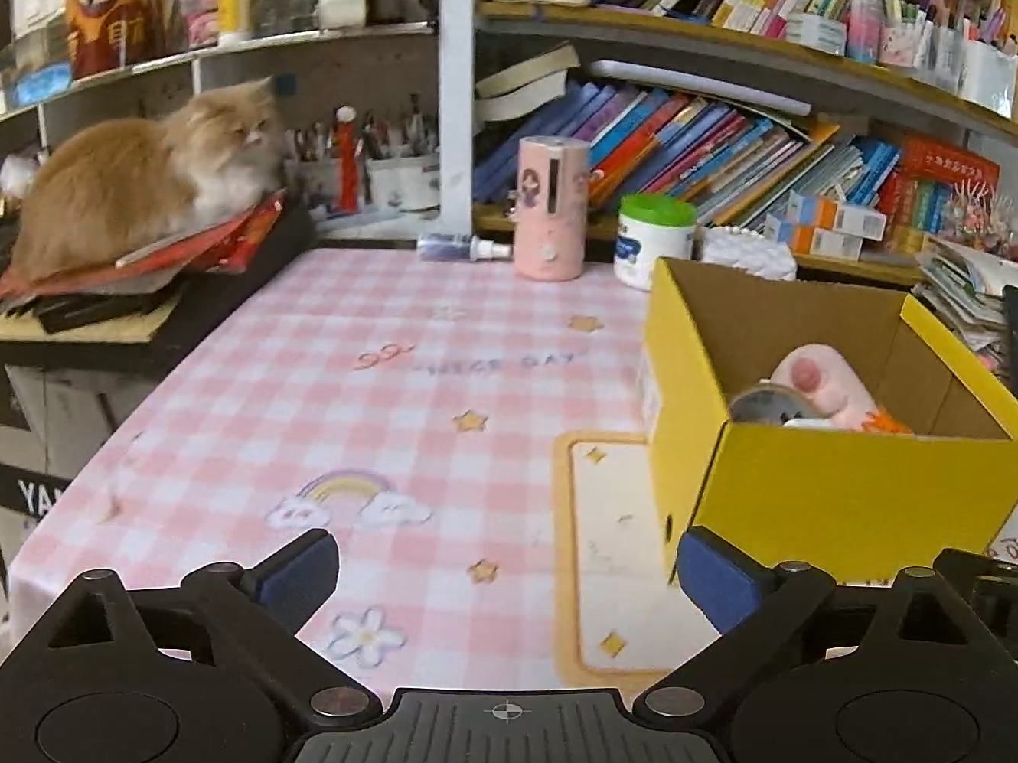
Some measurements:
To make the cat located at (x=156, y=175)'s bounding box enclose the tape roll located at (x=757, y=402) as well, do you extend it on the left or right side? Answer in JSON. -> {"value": "right"}
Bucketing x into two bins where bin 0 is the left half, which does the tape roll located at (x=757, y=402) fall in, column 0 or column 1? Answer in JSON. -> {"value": "column 1"}
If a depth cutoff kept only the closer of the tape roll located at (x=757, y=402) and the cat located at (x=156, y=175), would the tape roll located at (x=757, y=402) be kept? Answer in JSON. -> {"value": "yes"}
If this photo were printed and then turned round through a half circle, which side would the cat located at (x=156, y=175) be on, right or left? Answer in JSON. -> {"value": "right"}
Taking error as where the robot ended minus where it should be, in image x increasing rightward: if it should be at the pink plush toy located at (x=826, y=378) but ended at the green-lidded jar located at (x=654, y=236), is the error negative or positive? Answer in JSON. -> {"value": "negative"}
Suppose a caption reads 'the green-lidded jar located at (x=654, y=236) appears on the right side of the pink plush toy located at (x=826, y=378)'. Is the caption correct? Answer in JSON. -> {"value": "no"}
